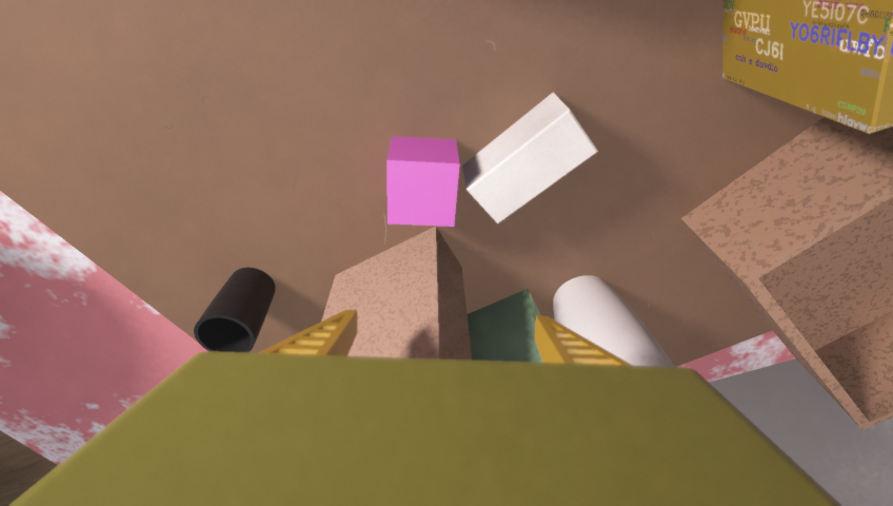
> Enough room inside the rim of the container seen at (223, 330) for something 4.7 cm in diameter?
No.
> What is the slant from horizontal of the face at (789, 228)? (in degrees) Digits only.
90
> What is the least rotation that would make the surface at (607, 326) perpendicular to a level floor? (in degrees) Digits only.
4
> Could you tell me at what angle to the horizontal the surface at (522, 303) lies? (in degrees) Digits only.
79
